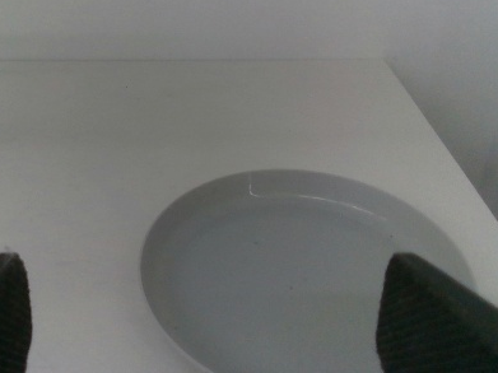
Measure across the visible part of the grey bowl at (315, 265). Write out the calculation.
Real span ≈ 18.8 cm
Edges: (140, 271), (470, 271)
Span in pixels = 470 − 140 = 330 px
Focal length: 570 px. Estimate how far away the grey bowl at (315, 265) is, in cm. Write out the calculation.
Distance from the camera = focal length × real span / span in pixels = 570 × 18.8 / 330 = 32.5 cm
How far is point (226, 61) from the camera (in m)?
0.630
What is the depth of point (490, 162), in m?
0.655
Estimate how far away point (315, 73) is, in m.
0.603
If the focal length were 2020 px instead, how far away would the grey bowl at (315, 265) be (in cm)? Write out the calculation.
Distance from the camera = focal length × real span / span in pixels = 2020 × 18.8 / 330 = 115.1 cm
